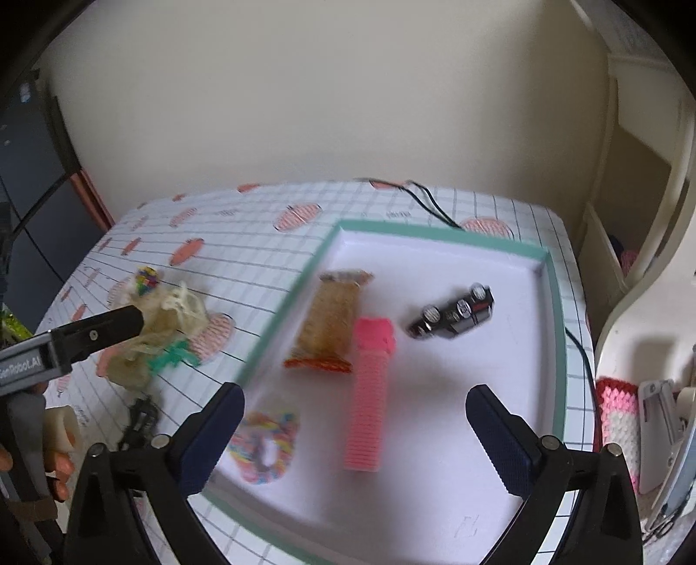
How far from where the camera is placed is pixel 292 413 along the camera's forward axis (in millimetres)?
190

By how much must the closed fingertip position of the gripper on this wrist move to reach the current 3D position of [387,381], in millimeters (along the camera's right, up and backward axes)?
(25, -19, -64)

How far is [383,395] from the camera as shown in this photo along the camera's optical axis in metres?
0.165

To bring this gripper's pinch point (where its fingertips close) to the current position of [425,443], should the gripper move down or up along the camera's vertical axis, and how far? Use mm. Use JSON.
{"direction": "down", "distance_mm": 56}

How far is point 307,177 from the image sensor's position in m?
0.517

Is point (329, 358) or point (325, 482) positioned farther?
point (329, 358)

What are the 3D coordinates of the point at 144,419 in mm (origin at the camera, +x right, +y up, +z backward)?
(-197, -107, -178)

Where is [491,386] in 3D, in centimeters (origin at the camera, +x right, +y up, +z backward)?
(10.3, -6.0, -17.4)

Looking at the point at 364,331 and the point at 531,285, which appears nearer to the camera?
the point at 364,331

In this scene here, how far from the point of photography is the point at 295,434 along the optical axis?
17.9 centimetres

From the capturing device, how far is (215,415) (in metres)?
0.077

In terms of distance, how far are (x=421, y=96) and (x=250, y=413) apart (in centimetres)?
47.1

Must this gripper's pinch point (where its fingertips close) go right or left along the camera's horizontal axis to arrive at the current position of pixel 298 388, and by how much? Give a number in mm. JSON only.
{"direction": "left", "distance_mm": 44}

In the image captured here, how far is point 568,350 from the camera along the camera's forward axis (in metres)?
0.177

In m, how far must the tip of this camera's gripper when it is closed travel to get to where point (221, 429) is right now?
0.070

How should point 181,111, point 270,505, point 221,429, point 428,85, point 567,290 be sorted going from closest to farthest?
1. point 221,429
2. point 270,505
3. point 567,290
4. point 428,85
5. point 181,111

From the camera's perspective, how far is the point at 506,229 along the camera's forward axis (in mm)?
285

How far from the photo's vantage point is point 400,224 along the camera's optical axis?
26.5cm

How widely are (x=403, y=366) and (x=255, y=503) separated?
156 millimetres

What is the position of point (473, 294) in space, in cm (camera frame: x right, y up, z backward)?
(9.1, 0.9, -18.7)

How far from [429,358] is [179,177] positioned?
2.872ft

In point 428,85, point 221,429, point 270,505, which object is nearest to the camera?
point 221,429

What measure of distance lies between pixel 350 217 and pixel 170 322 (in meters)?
0.261

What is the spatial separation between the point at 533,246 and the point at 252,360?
0.905 ft

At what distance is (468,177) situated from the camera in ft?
1.285

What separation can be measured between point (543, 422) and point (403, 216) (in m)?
0.281
